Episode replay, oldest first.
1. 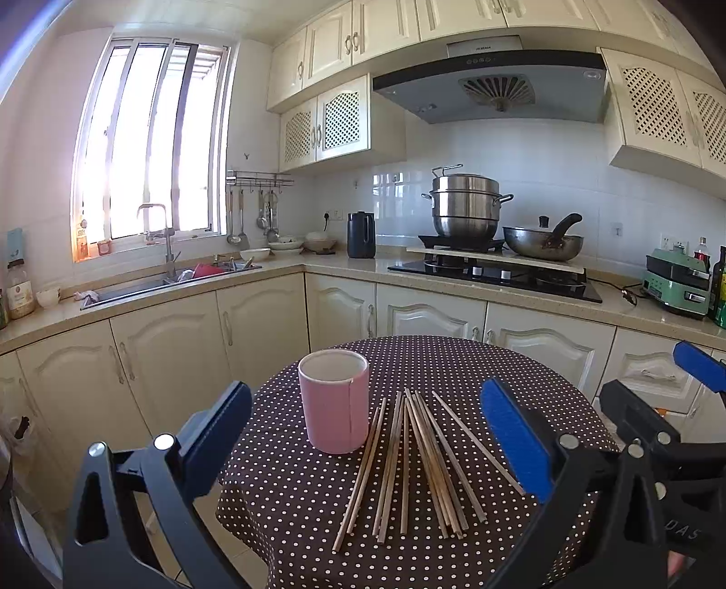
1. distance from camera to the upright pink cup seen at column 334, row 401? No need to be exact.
approximately 11 inches
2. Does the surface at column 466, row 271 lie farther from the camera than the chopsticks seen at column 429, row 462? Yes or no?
yes
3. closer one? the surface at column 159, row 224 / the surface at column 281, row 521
the surface at column 281, row 521
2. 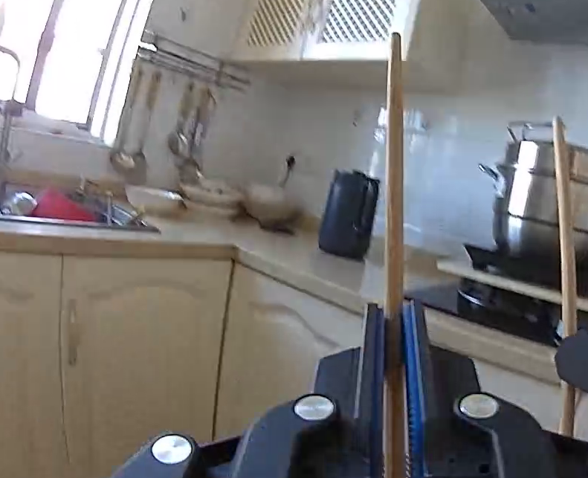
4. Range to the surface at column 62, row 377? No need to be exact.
approximately 32 inches
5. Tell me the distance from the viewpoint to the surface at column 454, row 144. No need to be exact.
approximately 53 inches
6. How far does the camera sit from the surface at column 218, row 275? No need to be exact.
approximately 42 inches
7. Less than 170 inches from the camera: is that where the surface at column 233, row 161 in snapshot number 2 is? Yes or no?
yes
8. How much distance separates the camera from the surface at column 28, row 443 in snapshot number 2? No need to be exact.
approximately 31 inches
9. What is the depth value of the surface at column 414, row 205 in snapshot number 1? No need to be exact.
approximately 58 inches
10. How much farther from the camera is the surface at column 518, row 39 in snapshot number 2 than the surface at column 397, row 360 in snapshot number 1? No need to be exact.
24 inches
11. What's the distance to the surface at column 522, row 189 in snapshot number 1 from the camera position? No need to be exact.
approximately 43 inches
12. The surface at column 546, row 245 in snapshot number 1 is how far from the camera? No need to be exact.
approximately 29 inches
